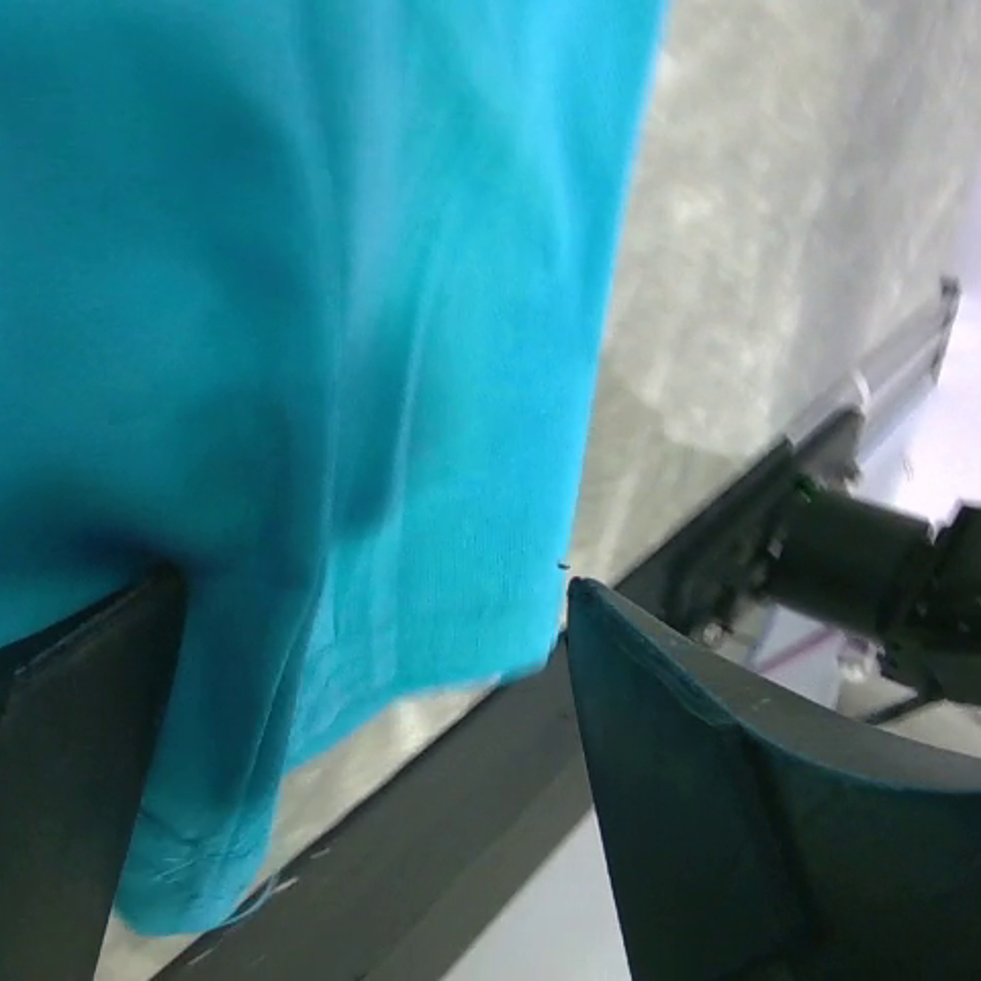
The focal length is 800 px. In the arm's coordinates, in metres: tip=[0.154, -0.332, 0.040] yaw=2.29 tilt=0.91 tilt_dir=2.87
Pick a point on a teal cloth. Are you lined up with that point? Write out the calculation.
Teal cloth: pixel (223, 291)
Spot straight below the gripper: (322, 566)
Gap right in the picture: about -0.012 m
Gap up in the picture: about 0.054 m
Picture right, in the arm's axes = (cos(yaw), sin(yaw)) = (cos(2.29), sin(2.29)) = (-0.659, 0.752)
Picture up, in the arm's axes = (-sin(yaw), cos(yaw)) = (-0.752, -0.659)
Move = gap right * picture right + gap up * picture up = -0.012 * (-0.659, 0.752) + 0.054 * (-0.752, -0.659) = (-0.033, -0.045) m
Target = tip + move = (0.154, -0.332) + (-0.033, -0.045) = (0.121, -0.377) m
Distance to move = sqrt((-0.033)^2 + (-0.045)^2) = 0.056 m
Lined up (within 0.02 m)? 0.056 >= 0.02, so no
